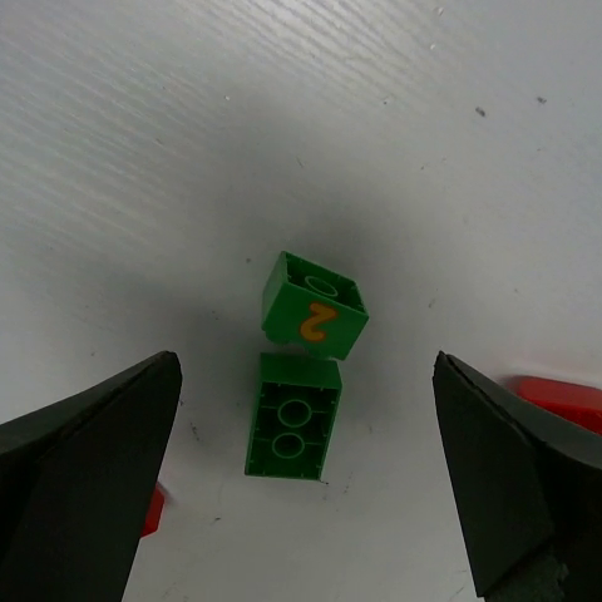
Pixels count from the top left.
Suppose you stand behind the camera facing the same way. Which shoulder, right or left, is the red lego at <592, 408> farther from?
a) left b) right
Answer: a) left
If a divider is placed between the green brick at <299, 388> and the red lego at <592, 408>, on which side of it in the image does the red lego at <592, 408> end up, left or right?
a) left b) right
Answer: b) right
